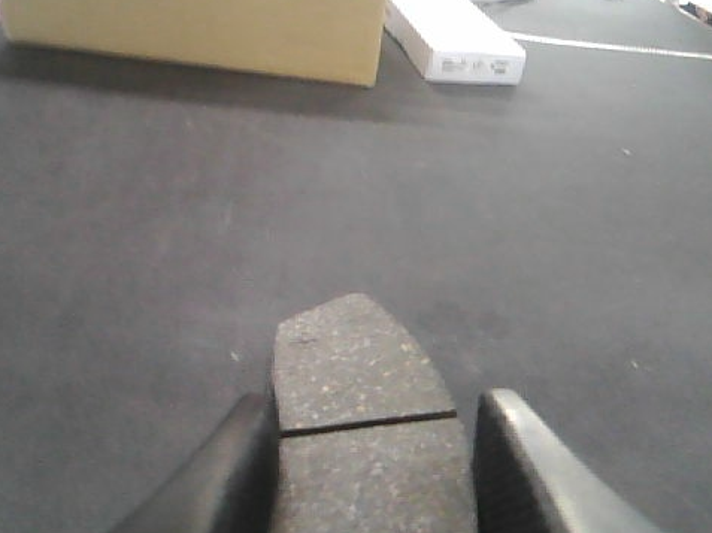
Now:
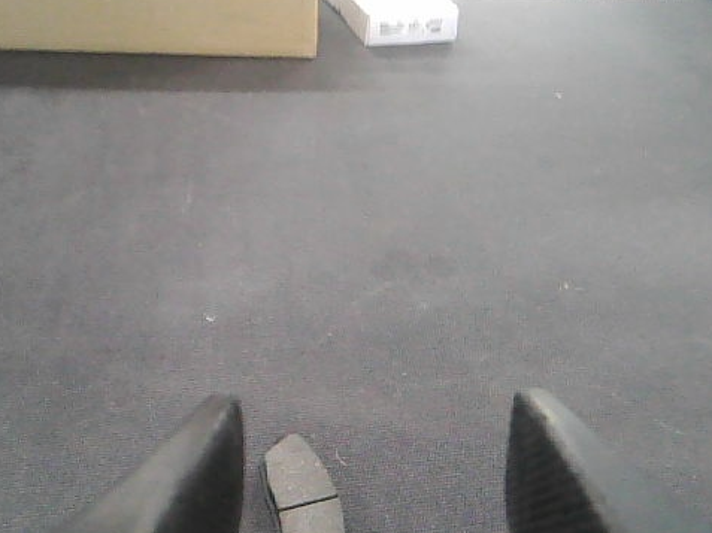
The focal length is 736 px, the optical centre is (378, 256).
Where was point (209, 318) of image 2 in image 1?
[234, 355]
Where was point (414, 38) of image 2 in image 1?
[477, 77]
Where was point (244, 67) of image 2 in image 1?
[298, 90]
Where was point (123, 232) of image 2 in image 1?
[153, 249]
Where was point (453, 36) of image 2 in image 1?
[517, 79]
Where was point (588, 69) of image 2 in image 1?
[658, 127]
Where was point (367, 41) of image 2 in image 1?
[428, 75]
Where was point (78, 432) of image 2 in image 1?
[74, 473]
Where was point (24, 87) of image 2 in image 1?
[72, 87]
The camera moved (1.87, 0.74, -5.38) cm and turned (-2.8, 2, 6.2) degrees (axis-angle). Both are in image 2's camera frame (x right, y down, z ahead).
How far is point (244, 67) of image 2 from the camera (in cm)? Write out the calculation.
Same point in image 1: (298, 90)
Lens distortion: small
Without the rotation = (298, 90) rotated by (2.8, -2, -6.2) degrees = (251, 62)
Parallax in x = 251 − 244 = 7 px, too small to triangulate
Depth ≈ 95.2 cm
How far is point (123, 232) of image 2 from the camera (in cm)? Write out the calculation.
Same point in image 1: (153, 249)
Lens distortion: small
Without the rotation = (153, 249) rotated by (2.8, -2, -6.2) degrees = (123, 239)
Parallax in y = 239 − 232 = 7 px, too small to triangulate
Depth ≈ 61.7 cm
